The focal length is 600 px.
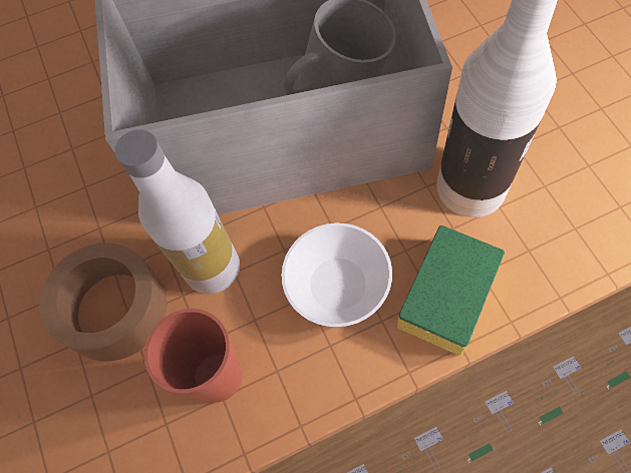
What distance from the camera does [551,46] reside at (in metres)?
0.726

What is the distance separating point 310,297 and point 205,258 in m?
0.120

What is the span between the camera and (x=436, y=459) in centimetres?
136.3

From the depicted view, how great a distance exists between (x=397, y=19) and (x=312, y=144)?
0.187 m

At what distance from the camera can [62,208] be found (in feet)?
2.230

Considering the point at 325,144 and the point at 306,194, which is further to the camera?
the point at 306,194

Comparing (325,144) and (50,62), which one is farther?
(50,62)

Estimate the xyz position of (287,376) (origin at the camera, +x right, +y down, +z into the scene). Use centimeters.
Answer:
(-2.7, 13.6, 58.4)

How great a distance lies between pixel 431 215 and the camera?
643mm

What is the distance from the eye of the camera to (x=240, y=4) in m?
0.654

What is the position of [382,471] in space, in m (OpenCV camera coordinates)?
(0.153, 0.536, 1.361)

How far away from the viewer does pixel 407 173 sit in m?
0.666

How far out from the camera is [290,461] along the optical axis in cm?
138.6

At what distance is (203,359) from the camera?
59.0cm

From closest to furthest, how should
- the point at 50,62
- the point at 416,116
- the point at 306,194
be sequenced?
the point at 416,116
the point at 306,194
the point at 50,62

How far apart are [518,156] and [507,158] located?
14 mm

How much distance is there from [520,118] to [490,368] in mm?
1078
